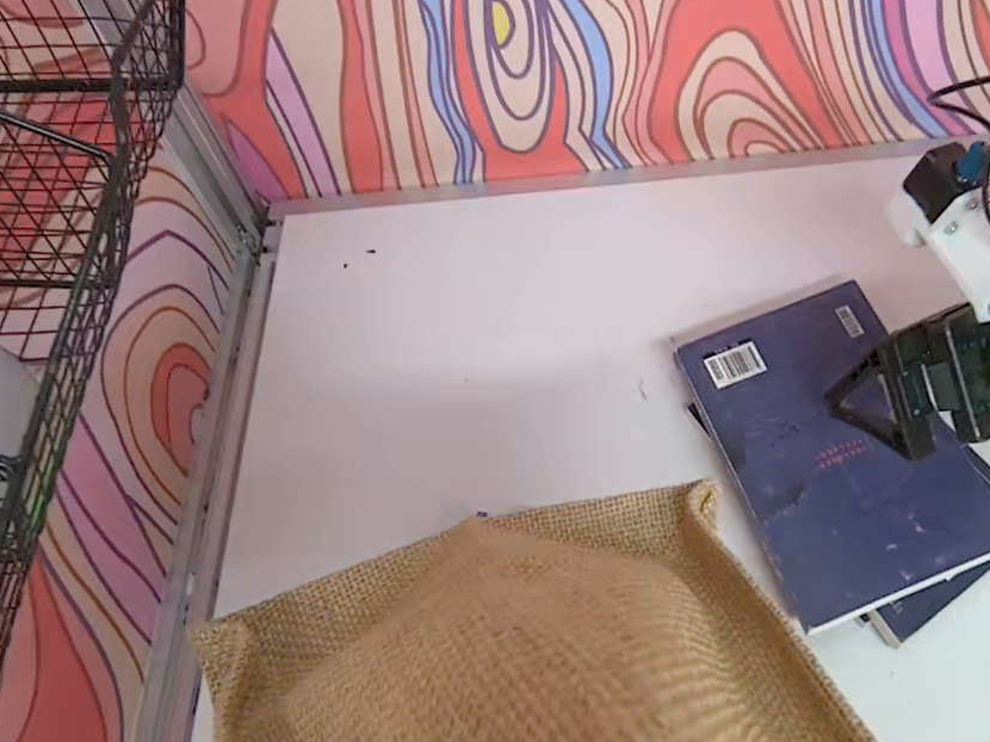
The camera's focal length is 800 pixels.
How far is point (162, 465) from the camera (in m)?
0.61
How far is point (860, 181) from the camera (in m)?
0.70
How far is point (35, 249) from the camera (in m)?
0.49
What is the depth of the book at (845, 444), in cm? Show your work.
True size ≈ 19.9 cm
Endpoints: (780, 307), (915, 591)
Apparent size = √((915 − 780)² + (591 − 307)²) = 314 px
Distance = focal length × true size ÷ apparent size = 800 × 19.9 ÷ 314 = 50.7 cm
